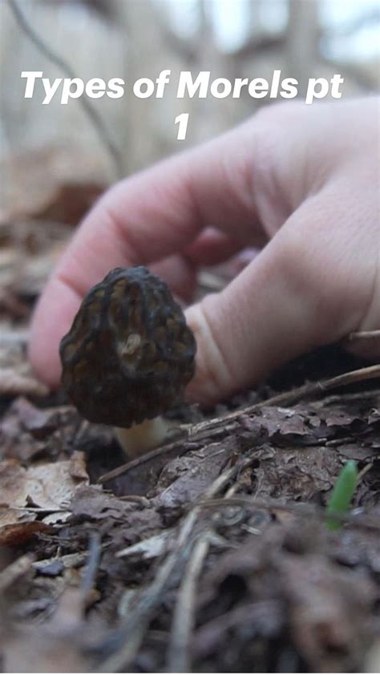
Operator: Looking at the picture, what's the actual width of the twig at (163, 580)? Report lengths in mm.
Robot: 3 mm
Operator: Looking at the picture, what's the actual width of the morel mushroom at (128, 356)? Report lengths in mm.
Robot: 30 mm
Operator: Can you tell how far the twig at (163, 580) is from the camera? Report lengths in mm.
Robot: 186 mm
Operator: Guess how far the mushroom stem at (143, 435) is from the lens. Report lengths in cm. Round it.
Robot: 26 cm
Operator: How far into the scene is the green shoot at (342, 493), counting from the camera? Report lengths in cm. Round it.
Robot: 19 cm
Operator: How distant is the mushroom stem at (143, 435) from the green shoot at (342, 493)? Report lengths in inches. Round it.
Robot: 3 in
